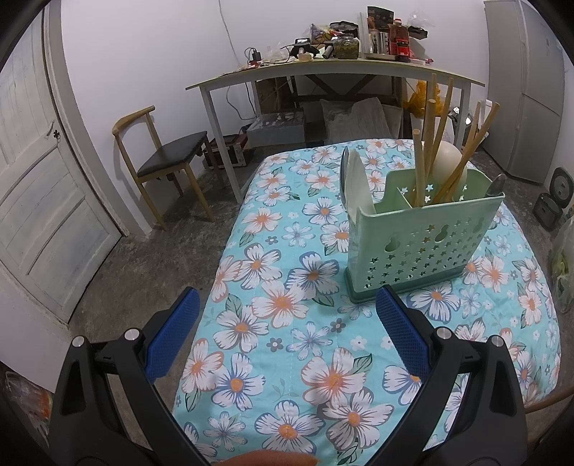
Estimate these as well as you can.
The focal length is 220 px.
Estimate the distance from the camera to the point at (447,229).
The point at (447,229) sits about 0.178m away.
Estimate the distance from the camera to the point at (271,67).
The point at (271,67) sits about 0.664m away.
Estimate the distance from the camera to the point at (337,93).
The point at (337,93) sits about 1.483m away.
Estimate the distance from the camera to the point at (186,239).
The point at (186,239) sits about 1.128m away.
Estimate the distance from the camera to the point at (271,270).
The point at (271,270) sits about 0.302m away.
